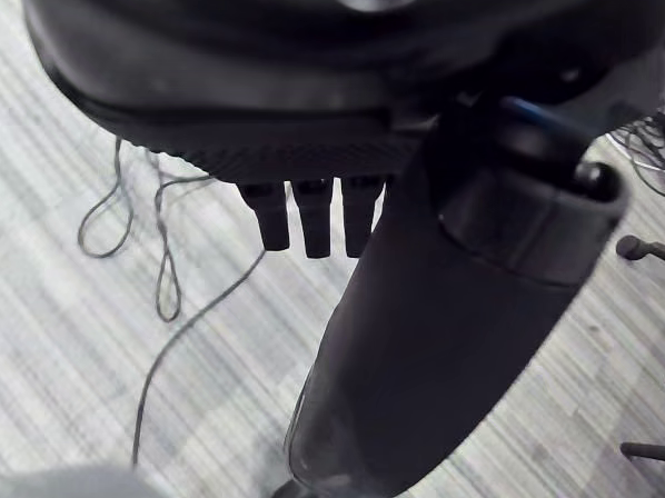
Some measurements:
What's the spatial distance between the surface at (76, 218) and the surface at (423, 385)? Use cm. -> As the crow flies, the surface at (76, 218) to the surface at (423, 385) is 68.0 cm.
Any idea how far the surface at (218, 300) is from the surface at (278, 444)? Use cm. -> The distance separating the surface at (218, 300) and the surface at (278, 444) is roughly 25.7 cm.
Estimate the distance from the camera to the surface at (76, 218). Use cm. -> The estimated depth of the surface at (76, 218) from the camera is 57.5 cm.
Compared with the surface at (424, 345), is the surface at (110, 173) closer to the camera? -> no
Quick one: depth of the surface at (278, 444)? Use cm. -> Seen from the camera, the surface at (278, 444) lies at a depth of 54.2 cm.
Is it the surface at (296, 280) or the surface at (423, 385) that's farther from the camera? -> Of the surface at (296, 280) and the surface at (423, 385), the more remote from the camera is the surface at (296, 280).
